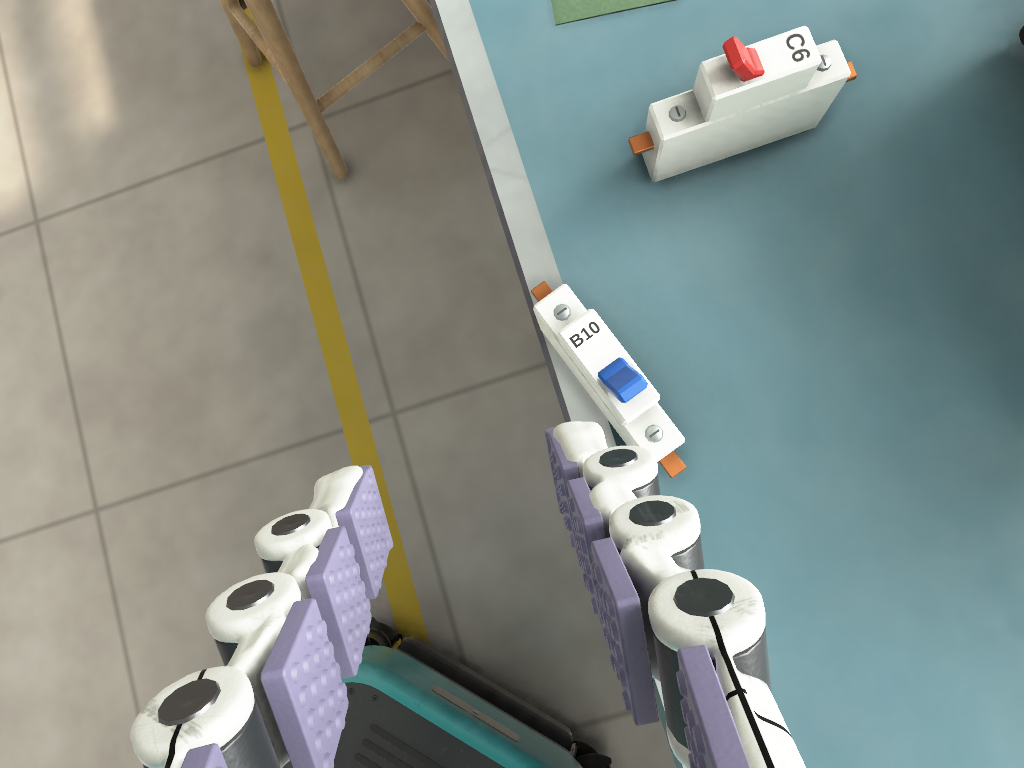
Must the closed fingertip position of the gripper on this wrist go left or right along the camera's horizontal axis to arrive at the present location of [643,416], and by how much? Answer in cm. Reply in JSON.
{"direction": "right", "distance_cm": 6.4}

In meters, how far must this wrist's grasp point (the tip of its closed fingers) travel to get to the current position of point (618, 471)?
0.037

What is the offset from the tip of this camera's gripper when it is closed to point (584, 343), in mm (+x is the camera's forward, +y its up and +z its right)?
(117, 47, 38)

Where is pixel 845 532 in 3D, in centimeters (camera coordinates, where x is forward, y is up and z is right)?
(30.6, -6.8, 15.2)

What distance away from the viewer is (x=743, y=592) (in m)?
0.089

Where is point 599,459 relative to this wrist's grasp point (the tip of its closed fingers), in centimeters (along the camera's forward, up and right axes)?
(-1.0, 1.5, 2.7)

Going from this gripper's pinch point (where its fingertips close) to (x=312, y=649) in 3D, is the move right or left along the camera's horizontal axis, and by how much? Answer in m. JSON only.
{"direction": "left", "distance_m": 0.021}

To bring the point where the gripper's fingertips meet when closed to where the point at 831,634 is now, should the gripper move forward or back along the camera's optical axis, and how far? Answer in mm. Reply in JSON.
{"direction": "forward", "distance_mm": 155}

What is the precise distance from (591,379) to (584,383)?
43 millimetres

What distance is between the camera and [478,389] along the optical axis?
1211mm

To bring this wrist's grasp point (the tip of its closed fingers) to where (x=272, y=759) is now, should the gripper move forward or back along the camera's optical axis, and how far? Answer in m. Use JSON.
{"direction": "back", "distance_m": 0.053}

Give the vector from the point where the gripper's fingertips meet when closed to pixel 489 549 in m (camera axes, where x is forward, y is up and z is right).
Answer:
(1.028, -0.259, -0.030)

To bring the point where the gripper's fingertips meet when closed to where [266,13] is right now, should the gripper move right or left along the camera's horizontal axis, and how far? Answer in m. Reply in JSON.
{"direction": "left", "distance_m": 0.337}

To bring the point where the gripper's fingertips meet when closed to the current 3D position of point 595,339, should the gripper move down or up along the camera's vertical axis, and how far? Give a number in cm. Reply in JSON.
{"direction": "up", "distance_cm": 4.8}

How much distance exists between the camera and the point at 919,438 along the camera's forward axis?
0.307m

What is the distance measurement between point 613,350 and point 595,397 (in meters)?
0.043

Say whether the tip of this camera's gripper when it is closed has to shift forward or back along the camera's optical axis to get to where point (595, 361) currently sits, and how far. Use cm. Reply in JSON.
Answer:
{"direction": "forward", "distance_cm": 11.6}

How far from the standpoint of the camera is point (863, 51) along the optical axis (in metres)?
0.331

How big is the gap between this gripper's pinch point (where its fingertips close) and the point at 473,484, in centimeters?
105.7

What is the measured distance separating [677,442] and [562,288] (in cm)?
8.1
